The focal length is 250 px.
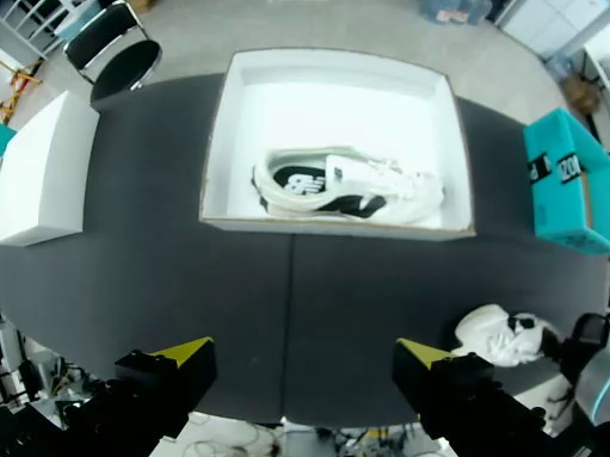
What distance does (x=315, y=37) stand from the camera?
1.251 meters

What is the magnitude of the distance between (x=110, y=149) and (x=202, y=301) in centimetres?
40.3

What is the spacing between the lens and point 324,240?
1.310 feet

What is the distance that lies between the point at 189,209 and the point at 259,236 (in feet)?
0.447

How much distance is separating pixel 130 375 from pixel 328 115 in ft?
1.497

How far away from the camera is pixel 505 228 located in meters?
0.406

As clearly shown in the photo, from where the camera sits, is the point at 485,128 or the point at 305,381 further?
the point at 485,128

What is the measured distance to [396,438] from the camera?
0.872m

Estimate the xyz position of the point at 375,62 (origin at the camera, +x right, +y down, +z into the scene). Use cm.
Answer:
(11.8, -28.7, 35.3)

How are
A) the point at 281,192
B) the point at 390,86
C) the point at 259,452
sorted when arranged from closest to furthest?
the point at 281,192, the point at 390,86, the point at 259,452

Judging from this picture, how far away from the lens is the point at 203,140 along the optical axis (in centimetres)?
42.0

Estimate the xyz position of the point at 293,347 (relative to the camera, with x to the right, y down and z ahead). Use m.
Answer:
(-0.020, 0.194, 0.378)

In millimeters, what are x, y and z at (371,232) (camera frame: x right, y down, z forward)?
(94, 4, 349)

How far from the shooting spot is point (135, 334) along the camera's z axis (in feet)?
1.232

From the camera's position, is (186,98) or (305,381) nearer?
(305,381)

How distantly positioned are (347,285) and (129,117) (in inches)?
22.97

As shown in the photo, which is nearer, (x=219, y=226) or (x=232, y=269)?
(x=219, y=226)

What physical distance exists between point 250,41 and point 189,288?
1514 mm

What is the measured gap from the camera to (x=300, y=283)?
0.391 meters

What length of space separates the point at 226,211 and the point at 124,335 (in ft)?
1.089

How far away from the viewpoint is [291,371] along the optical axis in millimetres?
373

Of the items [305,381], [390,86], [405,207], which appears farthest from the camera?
[390,86]

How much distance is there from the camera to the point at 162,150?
16.45 inches
